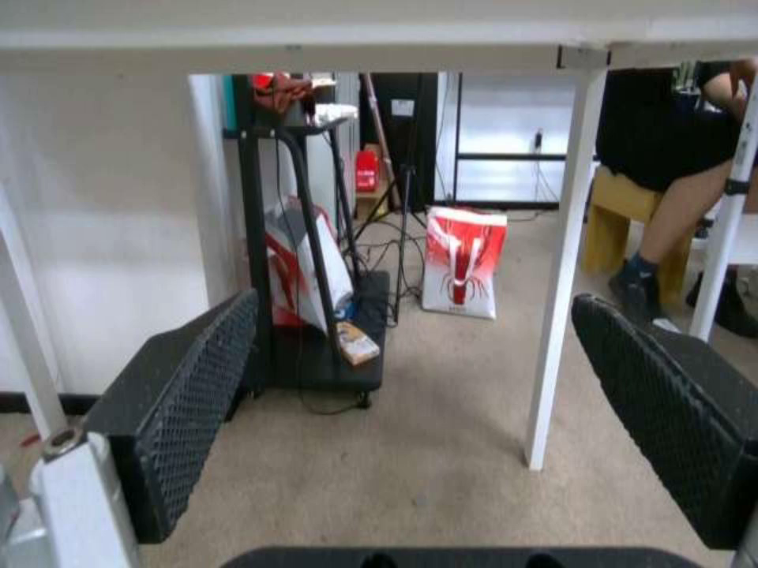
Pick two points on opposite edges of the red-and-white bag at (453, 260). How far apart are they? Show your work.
True size ≈ 26.1 cm
Edges: (426, 257), (496, 266)
Apparent size = √((496 − 426)² + (266 − 257)²) = 71 px
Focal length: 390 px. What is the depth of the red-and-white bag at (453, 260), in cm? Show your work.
Depth = focal length × true size / apparent size = 390 × 26.1 / 71 = 143.4 cm
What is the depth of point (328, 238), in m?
1.14
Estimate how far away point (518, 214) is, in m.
2.67
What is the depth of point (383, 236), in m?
2.23
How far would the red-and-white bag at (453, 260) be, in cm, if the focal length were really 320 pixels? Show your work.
Depth = focal length × true size / apparent size = 320 × 26.1 / 71 = 117.6 cm
